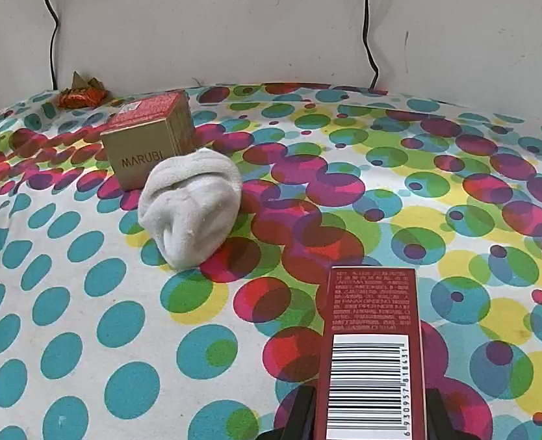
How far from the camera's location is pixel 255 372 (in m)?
0.135

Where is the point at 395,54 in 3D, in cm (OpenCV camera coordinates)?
(8.7, -13.2, 28.2)

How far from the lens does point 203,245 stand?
0.553ft

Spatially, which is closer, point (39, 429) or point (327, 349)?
point (327, 349)

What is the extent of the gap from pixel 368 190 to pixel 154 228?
109 mm

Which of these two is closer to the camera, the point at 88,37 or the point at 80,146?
the point at 80,146

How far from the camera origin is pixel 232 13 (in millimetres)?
312

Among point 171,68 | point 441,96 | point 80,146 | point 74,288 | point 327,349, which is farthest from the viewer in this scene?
point 171,68

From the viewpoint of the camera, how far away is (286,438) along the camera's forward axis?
8.6cm

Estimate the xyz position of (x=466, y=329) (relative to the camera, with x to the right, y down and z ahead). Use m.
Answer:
(0.072, 0.040, 0.132)

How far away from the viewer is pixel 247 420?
0.396ft

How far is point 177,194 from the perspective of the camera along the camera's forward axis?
16.6cm

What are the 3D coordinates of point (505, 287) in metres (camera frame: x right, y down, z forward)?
(0.097, 0.026, 0.143)

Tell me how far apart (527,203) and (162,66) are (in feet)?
1.122

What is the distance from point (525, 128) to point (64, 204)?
33.0 centimetres

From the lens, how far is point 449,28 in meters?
0.250

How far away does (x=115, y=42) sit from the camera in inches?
14.63

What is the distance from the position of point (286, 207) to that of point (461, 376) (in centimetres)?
11.9

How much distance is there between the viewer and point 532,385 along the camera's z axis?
108 mm

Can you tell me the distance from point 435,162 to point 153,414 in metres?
0.195

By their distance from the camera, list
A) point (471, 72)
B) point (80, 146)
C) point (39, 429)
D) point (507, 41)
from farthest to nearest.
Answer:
point (80, 146), point (471, 72), point (507, 41), point (39, 429)

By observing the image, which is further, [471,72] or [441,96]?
[441,96]

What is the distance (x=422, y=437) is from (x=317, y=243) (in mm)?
109
